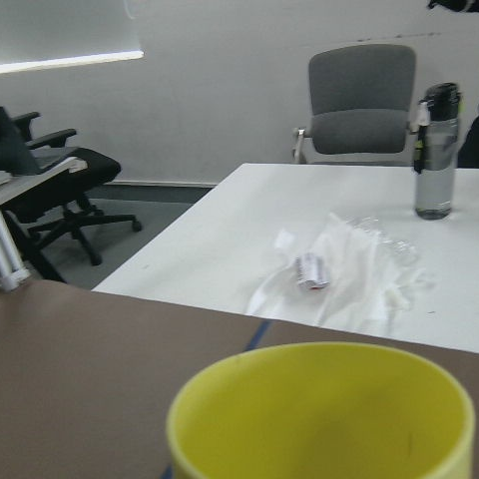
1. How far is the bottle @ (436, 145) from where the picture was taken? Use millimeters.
around 803 mm
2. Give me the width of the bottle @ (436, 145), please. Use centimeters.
around 7 cm
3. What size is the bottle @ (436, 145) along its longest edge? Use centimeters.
around 24 cm
